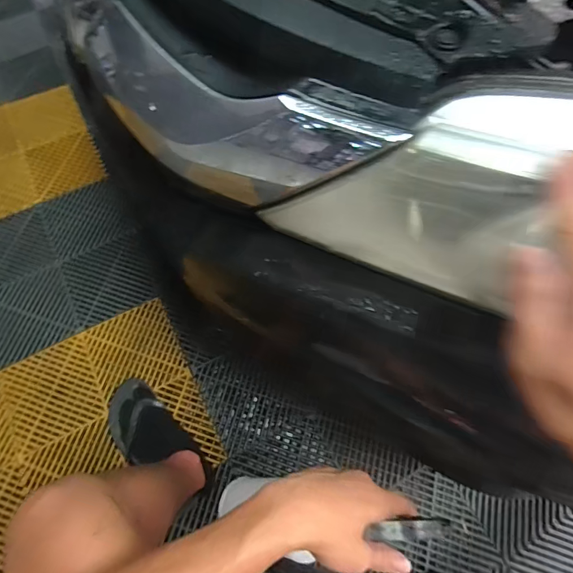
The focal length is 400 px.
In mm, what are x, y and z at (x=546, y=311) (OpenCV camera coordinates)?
(138, 11, 233)

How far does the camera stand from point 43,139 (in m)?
1.107

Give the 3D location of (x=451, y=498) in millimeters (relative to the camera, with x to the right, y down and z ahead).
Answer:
(332, 428, 917)

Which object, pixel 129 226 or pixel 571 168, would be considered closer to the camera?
pixel 571 168

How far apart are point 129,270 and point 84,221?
203mm

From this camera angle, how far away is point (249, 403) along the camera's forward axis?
3.023 feet

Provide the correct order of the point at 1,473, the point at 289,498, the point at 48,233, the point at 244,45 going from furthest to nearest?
1. the point at 48,233
2. the point at 1,473
3. the point at 289,498
4. the point at 244,45

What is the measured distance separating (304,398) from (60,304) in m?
0.640

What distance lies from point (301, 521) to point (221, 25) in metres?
0.440

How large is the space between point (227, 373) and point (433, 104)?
30.26 inches

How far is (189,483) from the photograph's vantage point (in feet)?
2.400

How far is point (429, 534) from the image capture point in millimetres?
895

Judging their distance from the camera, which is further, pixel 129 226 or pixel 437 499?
pixel 129 226

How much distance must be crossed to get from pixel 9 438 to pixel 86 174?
72.0 cm

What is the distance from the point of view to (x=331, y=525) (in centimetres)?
37.6

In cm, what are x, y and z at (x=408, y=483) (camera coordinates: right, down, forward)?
(24.7, 40.5, 91.9)

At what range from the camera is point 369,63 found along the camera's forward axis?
277 mm

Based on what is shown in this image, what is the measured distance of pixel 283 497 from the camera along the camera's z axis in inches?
14.60

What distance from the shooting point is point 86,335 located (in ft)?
3.028

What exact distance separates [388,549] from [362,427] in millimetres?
523

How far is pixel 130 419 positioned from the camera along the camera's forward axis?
83.4 cm

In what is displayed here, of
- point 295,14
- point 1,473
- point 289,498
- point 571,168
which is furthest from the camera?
point 1,473

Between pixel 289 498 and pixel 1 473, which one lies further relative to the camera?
pixel 1 473
